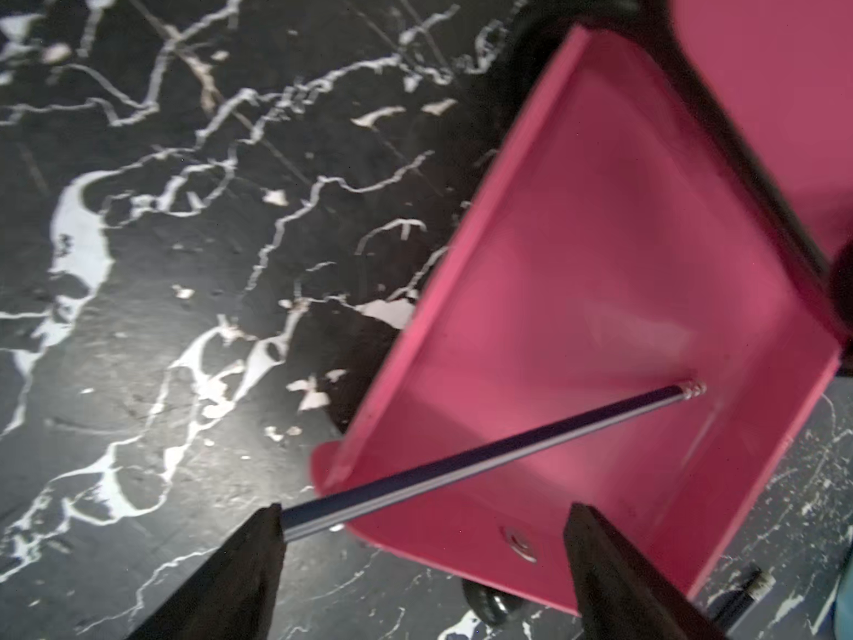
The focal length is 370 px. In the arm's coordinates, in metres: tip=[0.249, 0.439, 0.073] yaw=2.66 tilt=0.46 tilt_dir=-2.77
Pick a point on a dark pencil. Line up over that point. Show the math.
Dark pencil: at (486, 454)
Spot straight below the gripper: (419, 502)
Gap right in the image ≈ 0.023 m
Gap up in the image ≈ 0.008 m
Image right, in the arm's axes = (cos(yaw), sin(yaw)) = (cos(2.66), sin(2.66)) = (-0.886, 0.463)
Image up, in the arm's axes = (-sin(yaw), cos(yaw)) = (-0.463, -0.886)
Move = gap right * image right + gap up * image up = 0.023 * (-0.886, 0.463) + 0.008 * (-0.463, -0.886) = (-0.024, 0.004) m
Target = tip + move = (0.249, 0.439) + (-0.024, 0.004) = (0.225, 0.443) m
Distance to move = sqrt((-0.024)^2 + 0.004^2) = 0.024 m
Lined up before moving (within 0.02 m)? 0.024 >= 0.02, so no
